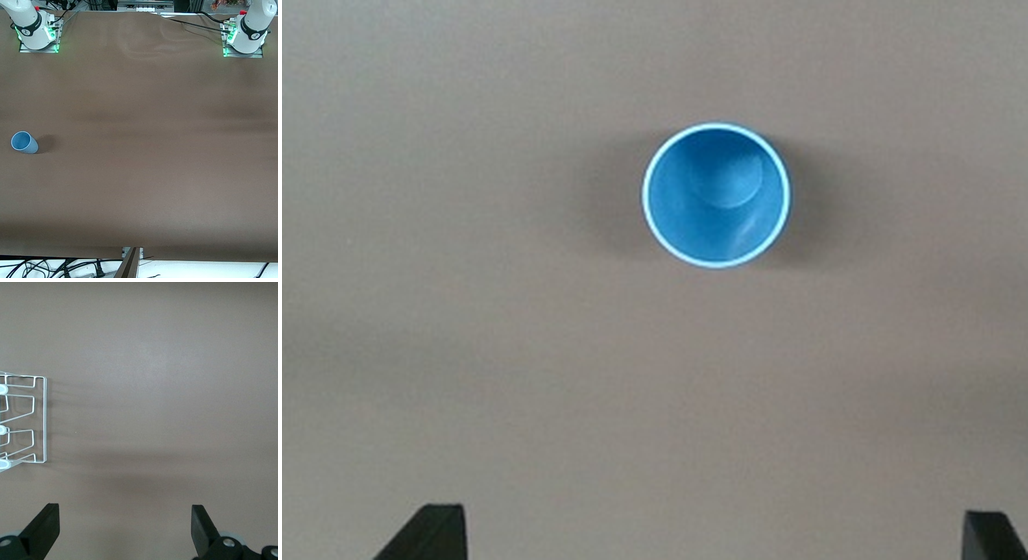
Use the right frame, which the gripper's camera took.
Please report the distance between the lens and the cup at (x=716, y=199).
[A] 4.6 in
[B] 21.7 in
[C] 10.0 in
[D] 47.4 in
[B] 21.7 in
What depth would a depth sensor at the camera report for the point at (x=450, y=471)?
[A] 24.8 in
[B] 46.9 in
[A] 24.8 in
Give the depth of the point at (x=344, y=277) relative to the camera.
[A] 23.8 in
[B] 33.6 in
[A] 23.8 in
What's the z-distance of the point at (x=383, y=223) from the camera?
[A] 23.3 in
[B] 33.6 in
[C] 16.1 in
[A] 23.3 in
